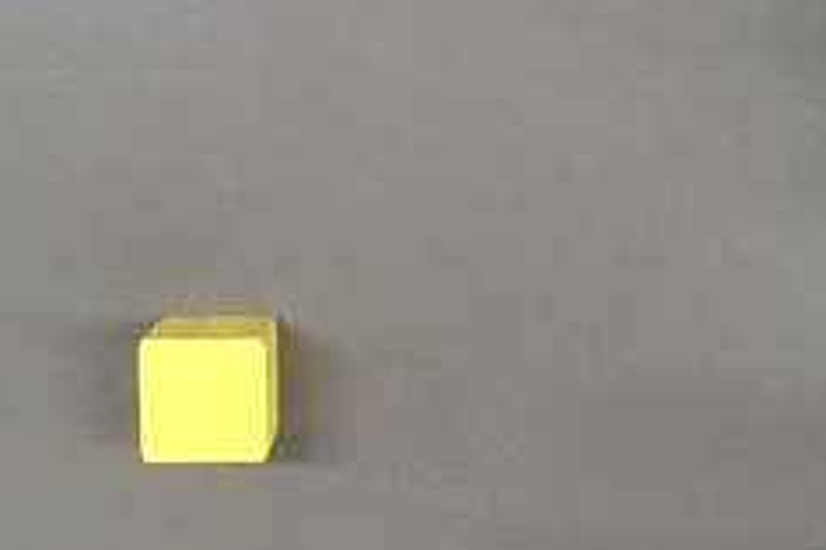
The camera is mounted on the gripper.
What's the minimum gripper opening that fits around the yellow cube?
5.4 centimeters
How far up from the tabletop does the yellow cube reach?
5.0 centimeters
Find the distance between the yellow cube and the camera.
52.4 centimeters
